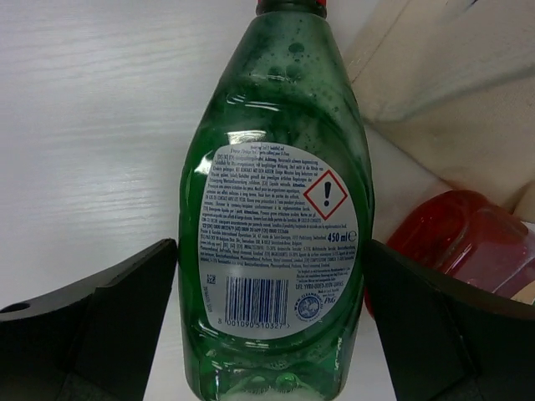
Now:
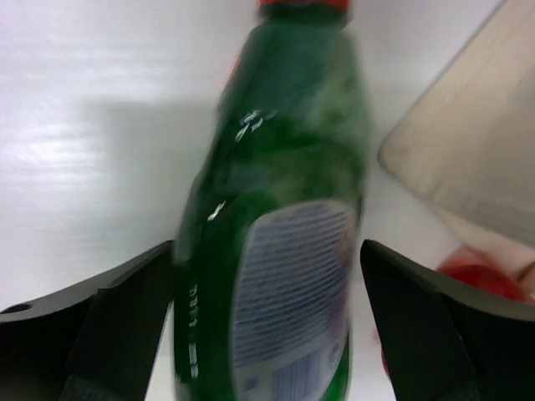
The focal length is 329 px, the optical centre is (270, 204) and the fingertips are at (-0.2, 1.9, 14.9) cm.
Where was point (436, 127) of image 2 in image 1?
[373, 58]
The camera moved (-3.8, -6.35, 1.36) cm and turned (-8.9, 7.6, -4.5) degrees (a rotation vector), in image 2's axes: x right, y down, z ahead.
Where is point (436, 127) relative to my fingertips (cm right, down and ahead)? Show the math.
Match in image 1: (373, 58)
Lens distortion: small
With the camera's turn undone = (373, 58) rotated by (8.9, -7.6, 4.5) degrees = (347, 6)
Parallax in y = 6 - 127 = -121 px
Pixels from centre = 6 - 204 = -198 px
Depth = (focal length · move down - pixels from centre · move ahead) / parallax = (329 · (-6.35) - (-198) · 1.36) / (-121) = (-2089.15 - (-269.28)) / (-121) = -1819.87 / (-121) = 15.0 cm
Right of the camera = (x - centre x) · depth / focal length = (436 - 270) · 15.0 / 329 = 7.6 cm
Down from the camera = (y - centre y) · depth / focal length = (127 - 204) · 15.0 / 329 = -3.5 cm
From the fingertips = (right, down, depth) - fingertips = (7.6, -3.5, 15.0) - (-0.2, 1.9, 14.9) = (7.8, -5.4, 0.1) cm
Between the fingers? no
